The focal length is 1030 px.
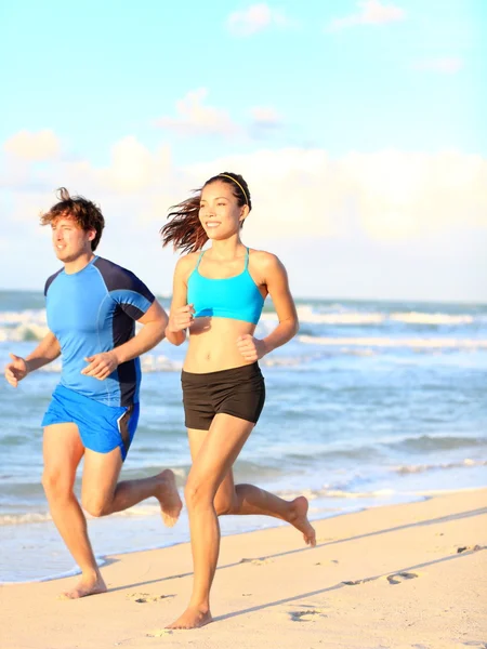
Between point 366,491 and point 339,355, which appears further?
point 339,355

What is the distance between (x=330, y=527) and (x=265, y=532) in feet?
1.47

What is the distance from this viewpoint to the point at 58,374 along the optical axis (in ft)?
57.1

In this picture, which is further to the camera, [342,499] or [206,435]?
[342,499]

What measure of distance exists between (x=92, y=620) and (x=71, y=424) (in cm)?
94

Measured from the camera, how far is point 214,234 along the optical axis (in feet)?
15.0

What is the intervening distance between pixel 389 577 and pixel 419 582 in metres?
0.22

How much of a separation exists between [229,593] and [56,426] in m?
1.15

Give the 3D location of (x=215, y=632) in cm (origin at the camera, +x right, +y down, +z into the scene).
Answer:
(-11, 123, 412)

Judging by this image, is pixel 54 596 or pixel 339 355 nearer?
pixel 54 596

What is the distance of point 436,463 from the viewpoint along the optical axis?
31.9 feet

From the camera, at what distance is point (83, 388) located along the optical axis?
4910 millimetres

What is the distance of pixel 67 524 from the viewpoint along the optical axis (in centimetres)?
493

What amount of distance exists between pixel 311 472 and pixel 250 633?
16.3 feet

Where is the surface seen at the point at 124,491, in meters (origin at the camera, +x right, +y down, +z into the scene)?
(-0.58, 0.82, 5.05)

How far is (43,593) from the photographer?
5.00m

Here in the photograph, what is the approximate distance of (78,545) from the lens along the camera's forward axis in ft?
16.3

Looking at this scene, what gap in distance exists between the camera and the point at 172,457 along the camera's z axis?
942cm

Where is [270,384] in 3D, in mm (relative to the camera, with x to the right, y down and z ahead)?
(423, 957, 16438)

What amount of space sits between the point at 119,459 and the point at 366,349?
23.9m

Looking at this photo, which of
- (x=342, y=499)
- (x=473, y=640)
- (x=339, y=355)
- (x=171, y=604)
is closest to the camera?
(x=473, y=640)

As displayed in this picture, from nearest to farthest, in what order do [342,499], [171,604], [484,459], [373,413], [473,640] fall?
[473,640], [171,604], [342,499], [484,459], [373,413]

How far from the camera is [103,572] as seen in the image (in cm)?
550
